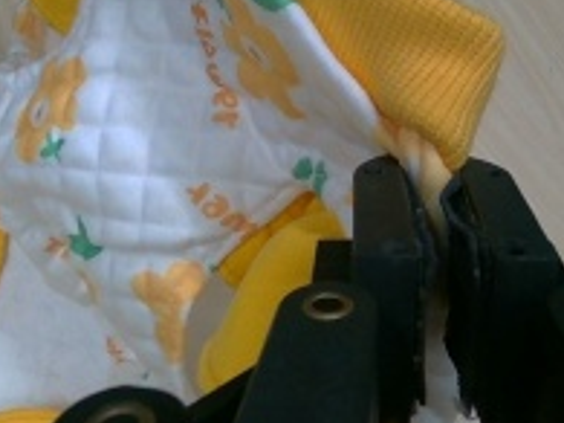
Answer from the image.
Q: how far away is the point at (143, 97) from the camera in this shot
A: 14.5cm
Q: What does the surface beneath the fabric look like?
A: It is a pale, light beige or greyish surface that looks like wood.
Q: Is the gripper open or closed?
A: Closed, pinching some fabric
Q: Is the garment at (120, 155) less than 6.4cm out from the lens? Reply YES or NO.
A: NO
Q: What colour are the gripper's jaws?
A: The gripper's jaws are black.
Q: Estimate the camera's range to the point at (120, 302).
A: 14.9cm
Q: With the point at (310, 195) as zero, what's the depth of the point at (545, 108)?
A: 17.3cm
